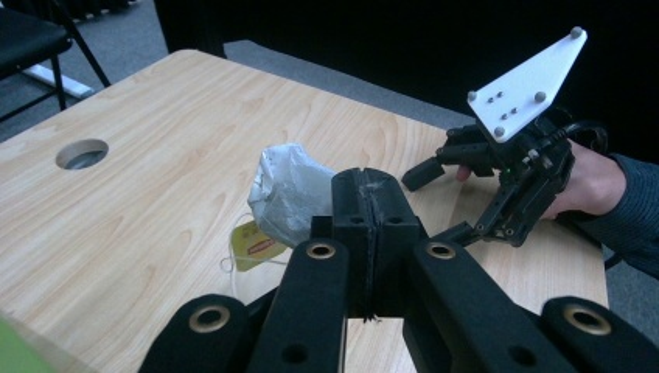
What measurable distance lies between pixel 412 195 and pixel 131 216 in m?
0.28

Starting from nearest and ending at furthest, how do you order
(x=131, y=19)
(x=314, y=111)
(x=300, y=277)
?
(x=300, y=277) < (x=314, y=111) < (x=131, y=19)

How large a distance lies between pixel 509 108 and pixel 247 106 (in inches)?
12.39

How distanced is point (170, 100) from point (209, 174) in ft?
0.52

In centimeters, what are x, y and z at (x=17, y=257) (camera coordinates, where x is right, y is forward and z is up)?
(-26.2, 28.2, -5.9)

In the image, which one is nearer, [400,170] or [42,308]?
[42,308]

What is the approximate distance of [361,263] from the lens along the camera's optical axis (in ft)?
0.27

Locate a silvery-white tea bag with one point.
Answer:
(286,190)

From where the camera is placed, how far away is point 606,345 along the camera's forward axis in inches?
1.98

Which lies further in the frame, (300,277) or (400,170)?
(400,170)

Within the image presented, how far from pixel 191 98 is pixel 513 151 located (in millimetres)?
385

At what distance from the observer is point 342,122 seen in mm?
429

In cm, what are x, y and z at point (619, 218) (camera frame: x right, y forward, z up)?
(23.8, 27.5, -2.6)

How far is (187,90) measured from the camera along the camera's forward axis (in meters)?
0.46

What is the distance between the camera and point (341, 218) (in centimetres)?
8.5

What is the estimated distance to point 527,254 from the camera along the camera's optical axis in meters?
0.31

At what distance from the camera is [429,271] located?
68mm

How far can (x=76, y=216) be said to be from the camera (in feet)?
1.02
